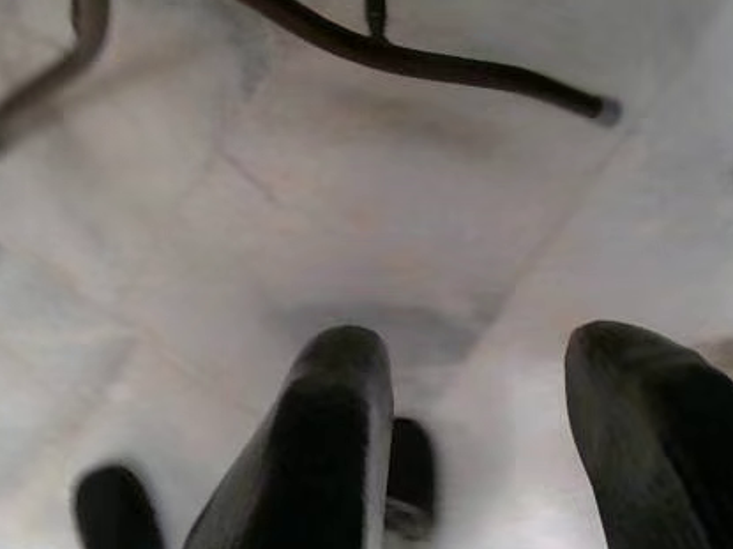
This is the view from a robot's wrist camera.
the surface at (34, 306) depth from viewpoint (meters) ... 0.74
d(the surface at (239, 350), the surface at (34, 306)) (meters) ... 0.22
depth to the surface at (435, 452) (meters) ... 0.65
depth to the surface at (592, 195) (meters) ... 0.67
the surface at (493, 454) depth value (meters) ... 0.64
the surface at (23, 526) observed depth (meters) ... 0.70
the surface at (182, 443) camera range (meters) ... 0.68
